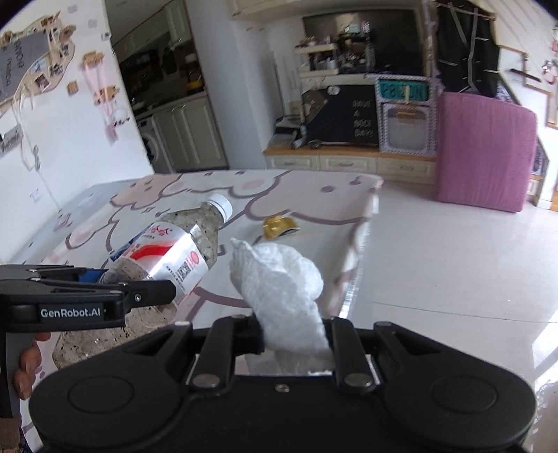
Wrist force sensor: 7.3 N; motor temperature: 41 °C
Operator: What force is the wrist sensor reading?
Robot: 7.3 N
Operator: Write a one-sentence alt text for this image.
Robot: A black gripper reaches over a surface covered in a cartoon-print sheet, with a room of cabinets and shelves behind it.
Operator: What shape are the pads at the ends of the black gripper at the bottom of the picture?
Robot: Round, like discs
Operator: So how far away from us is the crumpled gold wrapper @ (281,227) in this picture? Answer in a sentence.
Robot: Looking through the camera, the crumpled gold wrapper @ (281,227) is about 0.35 m away.
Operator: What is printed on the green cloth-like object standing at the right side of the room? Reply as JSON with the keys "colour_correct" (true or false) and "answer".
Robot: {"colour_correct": false, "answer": "The object at the right is purple or magenta, not green, and no print can be made out on it."}
